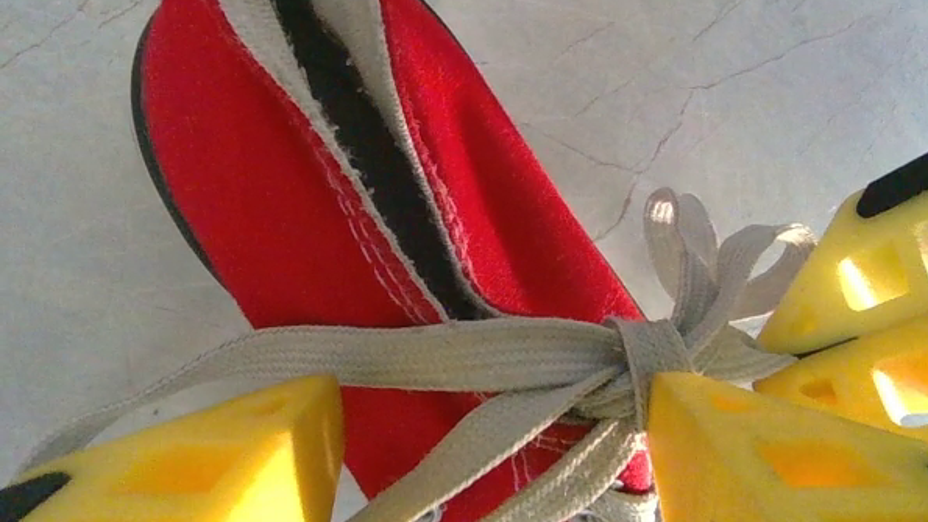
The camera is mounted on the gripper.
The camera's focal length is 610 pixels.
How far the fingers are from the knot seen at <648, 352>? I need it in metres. about 0.024 metres
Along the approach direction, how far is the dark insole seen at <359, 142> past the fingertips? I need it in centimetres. about 1.0 centimetres
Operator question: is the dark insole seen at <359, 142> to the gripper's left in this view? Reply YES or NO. YES
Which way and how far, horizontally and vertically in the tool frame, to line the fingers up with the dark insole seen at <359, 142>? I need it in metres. left 0.019 metres, up 0.039 metres
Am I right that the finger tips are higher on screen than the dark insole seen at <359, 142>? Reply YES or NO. NO
